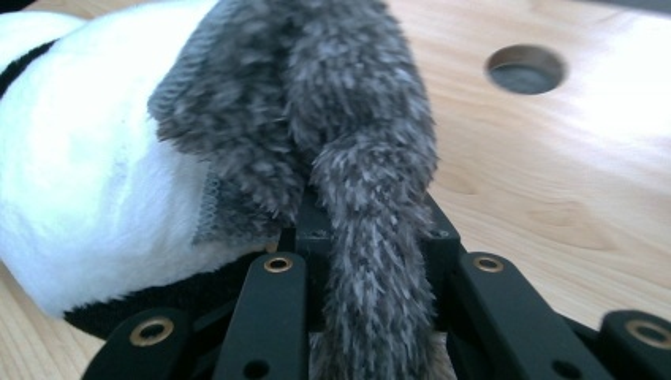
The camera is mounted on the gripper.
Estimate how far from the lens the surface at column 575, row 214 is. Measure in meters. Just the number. 0.176
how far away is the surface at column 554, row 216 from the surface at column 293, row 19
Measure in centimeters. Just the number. 16.3
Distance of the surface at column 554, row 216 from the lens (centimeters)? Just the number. 17.7
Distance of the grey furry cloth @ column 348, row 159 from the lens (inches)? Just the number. 3.3
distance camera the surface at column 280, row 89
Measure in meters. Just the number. 0.094
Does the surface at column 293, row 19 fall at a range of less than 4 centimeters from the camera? no
